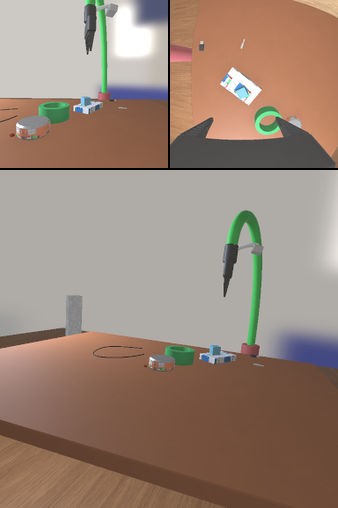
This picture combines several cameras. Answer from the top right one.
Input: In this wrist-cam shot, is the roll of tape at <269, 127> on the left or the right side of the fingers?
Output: Right.
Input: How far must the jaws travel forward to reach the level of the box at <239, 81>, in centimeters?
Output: About 23 centimeters.
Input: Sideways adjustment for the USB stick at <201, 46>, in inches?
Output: 6 inches to the left.
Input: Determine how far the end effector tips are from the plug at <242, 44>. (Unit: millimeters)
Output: About 288 millimeters.
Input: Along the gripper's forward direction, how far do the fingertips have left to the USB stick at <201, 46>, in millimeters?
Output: About 241 millimeters.
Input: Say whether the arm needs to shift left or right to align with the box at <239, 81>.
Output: Left.
